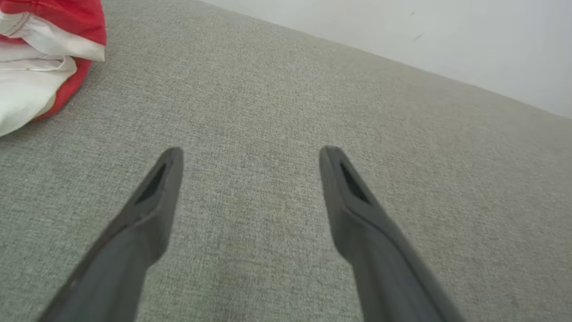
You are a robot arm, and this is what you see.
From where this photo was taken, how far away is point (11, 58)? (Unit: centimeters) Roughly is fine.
16 centimeters
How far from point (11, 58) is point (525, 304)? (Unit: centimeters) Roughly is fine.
32 centimeters
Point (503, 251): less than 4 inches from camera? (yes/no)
no
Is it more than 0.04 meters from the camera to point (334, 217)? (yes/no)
yes
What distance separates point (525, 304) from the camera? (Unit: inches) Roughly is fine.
8 inches
